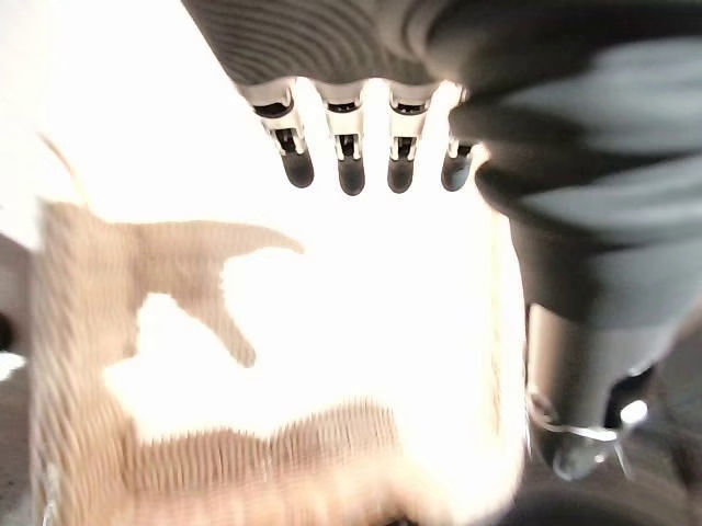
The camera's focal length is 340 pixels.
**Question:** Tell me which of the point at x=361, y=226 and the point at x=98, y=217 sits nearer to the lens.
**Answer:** point at x=98, y=217

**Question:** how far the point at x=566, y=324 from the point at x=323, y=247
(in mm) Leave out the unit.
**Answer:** 209

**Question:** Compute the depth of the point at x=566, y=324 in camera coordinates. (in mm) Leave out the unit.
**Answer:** 66

